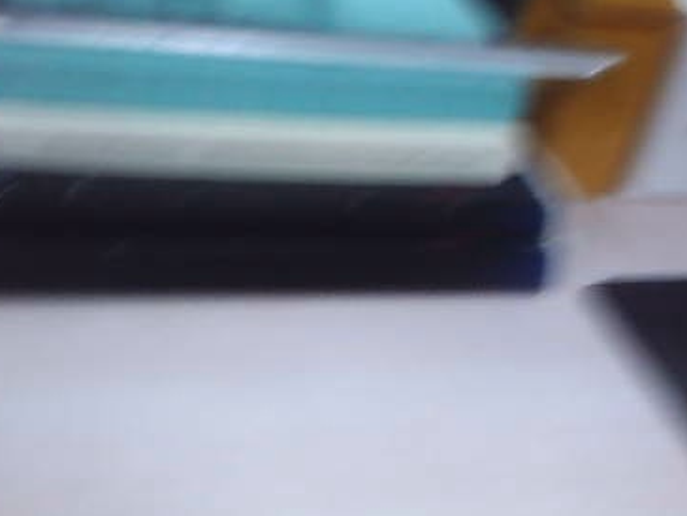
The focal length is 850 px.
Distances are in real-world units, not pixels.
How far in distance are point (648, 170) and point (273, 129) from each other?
0.258m

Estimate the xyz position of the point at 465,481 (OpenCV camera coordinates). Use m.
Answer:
(0.049, 0.090, 0.339)

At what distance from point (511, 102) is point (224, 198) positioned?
15.2 centimetres

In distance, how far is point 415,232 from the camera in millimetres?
423

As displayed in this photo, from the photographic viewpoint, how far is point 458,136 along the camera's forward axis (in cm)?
42.9

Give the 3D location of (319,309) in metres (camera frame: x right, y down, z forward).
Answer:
(-0.012, 0.025, 0.415)

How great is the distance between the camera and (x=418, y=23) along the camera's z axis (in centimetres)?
46.3

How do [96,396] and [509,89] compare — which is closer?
[96,396]

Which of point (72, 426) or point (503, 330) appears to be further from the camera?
point (503, 330)

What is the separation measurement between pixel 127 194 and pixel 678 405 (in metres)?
0.271

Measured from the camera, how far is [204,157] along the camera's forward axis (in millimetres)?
402

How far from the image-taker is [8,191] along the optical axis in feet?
1.219

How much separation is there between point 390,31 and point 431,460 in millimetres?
225

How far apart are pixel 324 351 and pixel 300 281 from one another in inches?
1.62

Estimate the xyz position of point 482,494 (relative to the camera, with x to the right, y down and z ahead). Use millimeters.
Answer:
(55, 94, 334)

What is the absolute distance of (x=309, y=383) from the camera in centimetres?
37.2

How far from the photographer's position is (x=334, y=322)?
1.341ft

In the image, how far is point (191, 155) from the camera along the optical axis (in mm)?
400

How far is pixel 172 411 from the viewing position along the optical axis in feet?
1.134

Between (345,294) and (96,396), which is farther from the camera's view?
(345,294)

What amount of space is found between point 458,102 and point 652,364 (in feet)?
0.525
